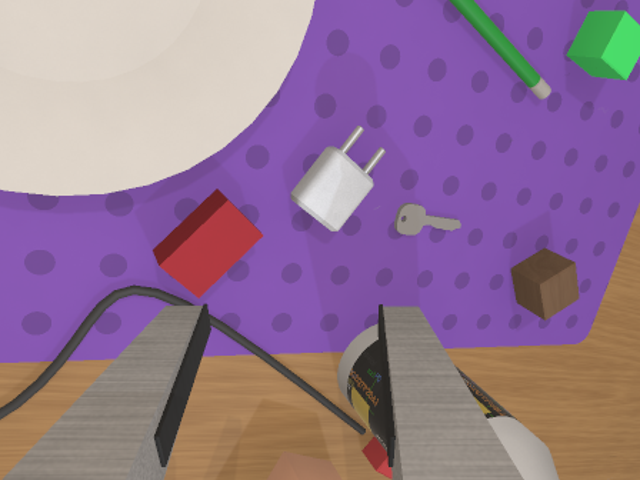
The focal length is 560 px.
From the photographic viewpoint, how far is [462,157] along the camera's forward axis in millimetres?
348

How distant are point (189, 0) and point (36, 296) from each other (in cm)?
15.6

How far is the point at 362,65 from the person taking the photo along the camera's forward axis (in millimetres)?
302

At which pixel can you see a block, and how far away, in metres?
(206, 243), 0.277 metres

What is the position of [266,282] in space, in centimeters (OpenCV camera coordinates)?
(-3.0, 2.5, 32.3)

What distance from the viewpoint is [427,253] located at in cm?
36.3

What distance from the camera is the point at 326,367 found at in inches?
14.24

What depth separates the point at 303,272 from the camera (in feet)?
1.083

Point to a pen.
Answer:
(479, 19)

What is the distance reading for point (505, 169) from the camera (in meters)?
0.365

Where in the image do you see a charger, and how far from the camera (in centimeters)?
[335, 185], 29.8 centimeters

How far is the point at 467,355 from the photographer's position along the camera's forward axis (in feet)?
1.350

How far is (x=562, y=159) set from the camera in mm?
382

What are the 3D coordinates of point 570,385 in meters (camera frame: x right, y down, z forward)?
(0.223, 0.129, 0.478)

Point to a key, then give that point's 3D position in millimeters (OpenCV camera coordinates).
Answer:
(420, 219), at (63, -13, 347)

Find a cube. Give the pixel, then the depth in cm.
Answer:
[609,45], 32.7 cm
